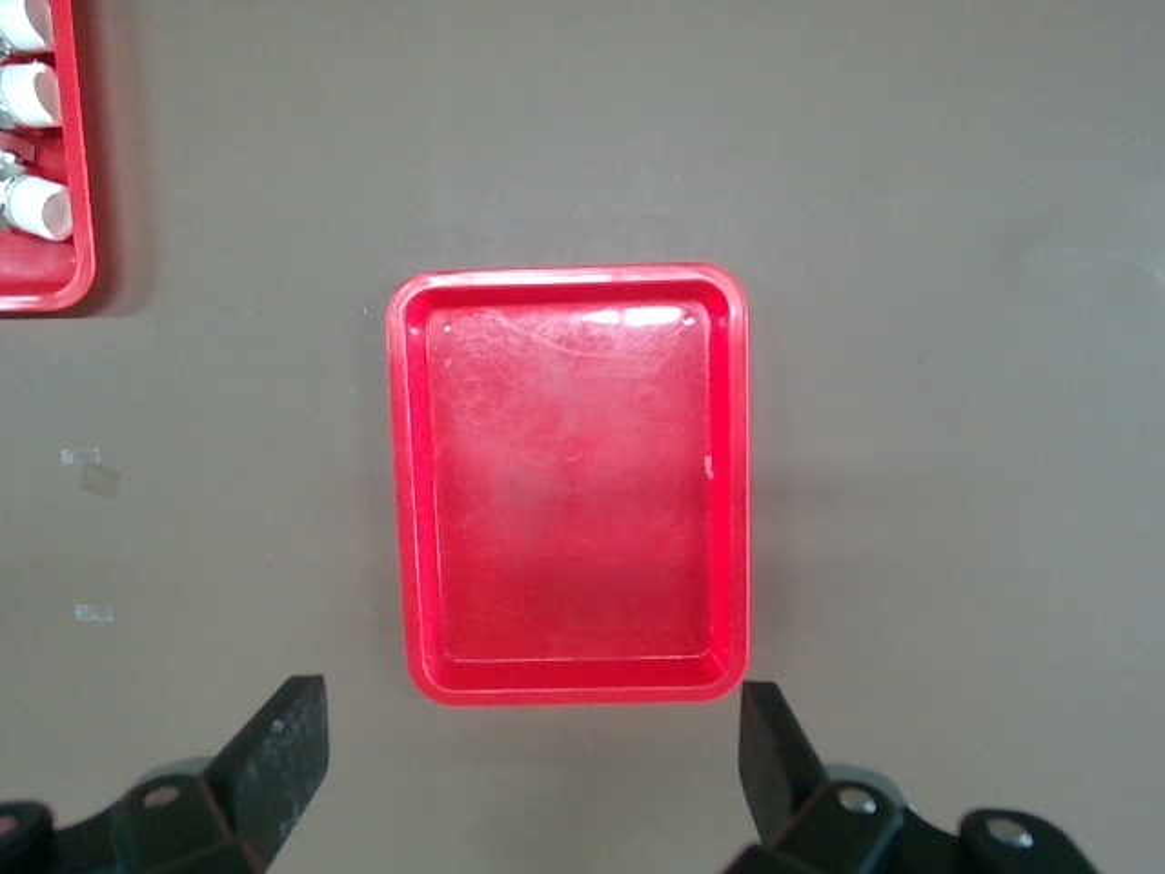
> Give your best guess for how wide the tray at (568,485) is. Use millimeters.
That'd be about 268 mm.
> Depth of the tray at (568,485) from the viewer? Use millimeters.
The camera is 559 mm from the tray at (568,485).
